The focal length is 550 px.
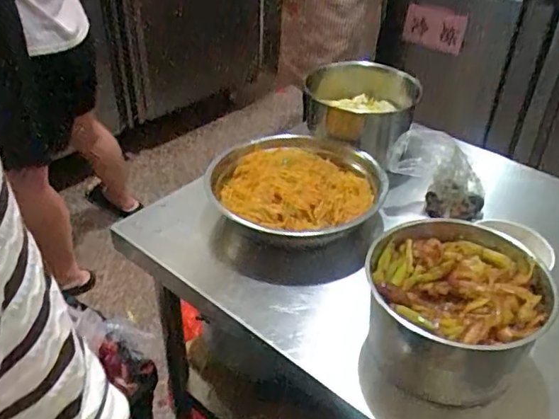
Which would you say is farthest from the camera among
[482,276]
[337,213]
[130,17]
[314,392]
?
[130,17]

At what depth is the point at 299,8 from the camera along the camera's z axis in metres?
1.88

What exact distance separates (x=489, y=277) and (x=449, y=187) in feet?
0.77

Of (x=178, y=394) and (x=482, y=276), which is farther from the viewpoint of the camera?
(x=178, y=394)

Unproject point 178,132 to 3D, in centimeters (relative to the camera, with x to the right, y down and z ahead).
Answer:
(-44.1, -33.5, 239.1)

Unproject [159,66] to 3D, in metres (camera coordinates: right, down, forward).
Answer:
(-0.502, -0.602, 2.303)

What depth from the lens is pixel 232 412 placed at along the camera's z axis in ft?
3.09

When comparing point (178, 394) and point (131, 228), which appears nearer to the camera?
point (131, 228)

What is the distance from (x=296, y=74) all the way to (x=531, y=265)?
5.406 ft

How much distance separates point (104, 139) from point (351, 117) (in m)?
1.22

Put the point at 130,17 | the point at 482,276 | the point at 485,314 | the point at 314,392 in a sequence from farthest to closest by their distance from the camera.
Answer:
the point at 130,17 → the point at 314,392 → the point at 482,276 → the point at 485,314

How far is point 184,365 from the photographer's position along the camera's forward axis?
1003 millimetres

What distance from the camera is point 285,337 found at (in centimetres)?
63.5

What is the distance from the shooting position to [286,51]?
2185 mm

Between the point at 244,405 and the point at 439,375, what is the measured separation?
441mm

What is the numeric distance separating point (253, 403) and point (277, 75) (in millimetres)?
1669

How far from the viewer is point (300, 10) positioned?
6.171 ft

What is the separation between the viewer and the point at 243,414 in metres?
0.92

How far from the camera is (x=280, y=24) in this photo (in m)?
2.21

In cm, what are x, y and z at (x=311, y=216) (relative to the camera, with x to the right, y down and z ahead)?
(4.4, 1.0, 74.4)

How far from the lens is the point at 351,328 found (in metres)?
0.64

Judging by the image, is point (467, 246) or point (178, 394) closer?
point (467, 246)

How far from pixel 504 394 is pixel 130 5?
6.772 feet
